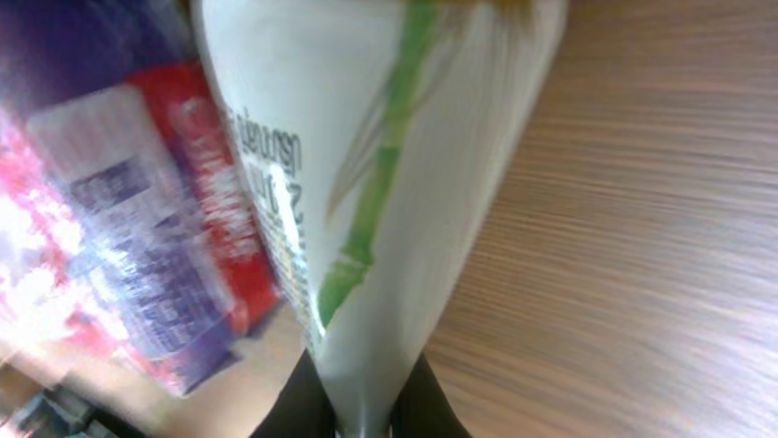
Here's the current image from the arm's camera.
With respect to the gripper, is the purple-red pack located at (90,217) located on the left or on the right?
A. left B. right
A
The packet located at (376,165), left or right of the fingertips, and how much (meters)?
0.003 metres to the right
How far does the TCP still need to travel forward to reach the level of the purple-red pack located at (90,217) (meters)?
0.018 metres
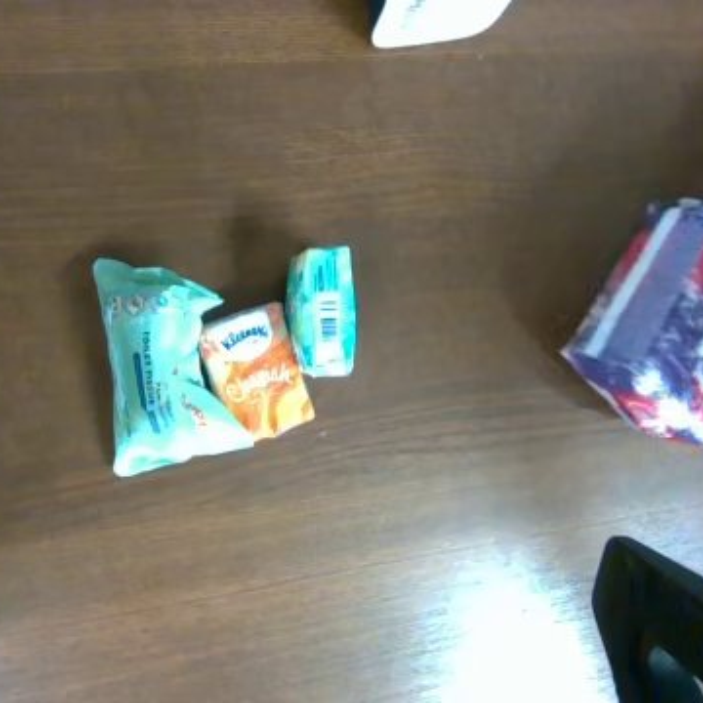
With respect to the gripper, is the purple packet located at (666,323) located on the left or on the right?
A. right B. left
A
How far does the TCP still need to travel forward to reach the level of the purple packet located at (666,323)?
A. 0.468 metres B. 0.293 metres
B
